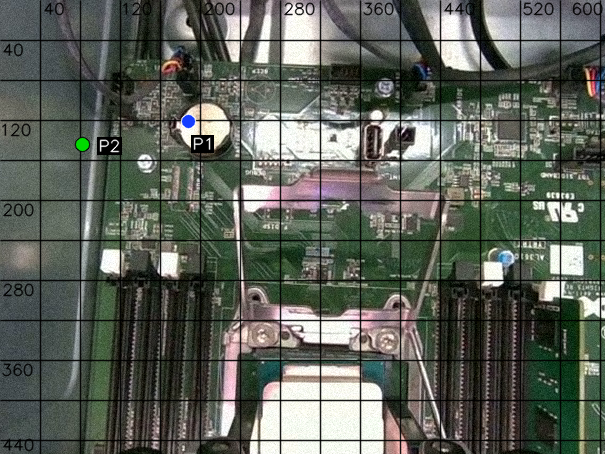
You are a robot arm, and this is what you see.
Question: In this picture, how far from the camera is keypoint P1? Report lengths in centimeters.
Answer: 16.6 centimetres

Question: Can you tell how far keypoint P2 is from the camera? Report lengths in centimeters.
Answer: 15.6 centimetres

